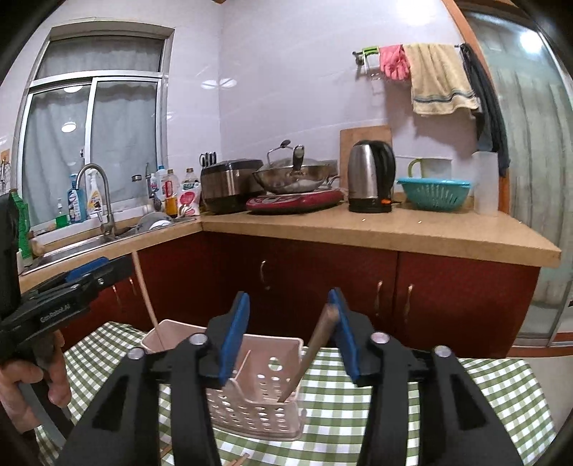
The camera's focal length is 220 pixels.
depth at pixel 235,64 (centimetres) = 121.6
depth at pixel 422,208 (centimetres) = 65.3
depth at pixel 355,327 (centimetres) = 8.9
depth at pixel 340,175 (centimetres) = 99.0
depth at pixel 337,96 (centimetres) = 91.5
depth at pixel 309,163 (centimetres) = 74.6
pixel 220,63 camera distance (centimetres) = 130.7
dist pixel 355,327 to pixel 235,64 (centimetres) = 182.4
